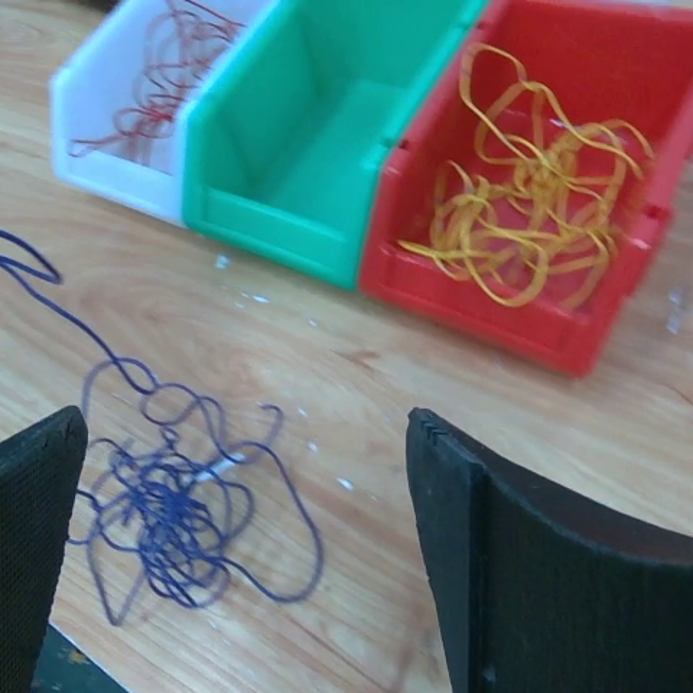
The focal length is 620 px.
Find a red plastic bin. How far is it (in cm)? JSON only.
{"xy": [631, 61], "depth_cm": 32.1}
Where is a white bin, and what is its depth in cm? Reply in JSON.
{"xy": [91, 87], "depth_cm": 41.9}
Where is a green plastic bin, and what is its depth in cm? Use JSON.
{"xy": [301, 116], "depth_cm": 42.8}
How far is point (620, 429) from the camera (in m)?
0.290
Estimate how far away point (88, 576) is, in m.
0.326
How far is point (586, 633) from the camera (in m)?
0.064
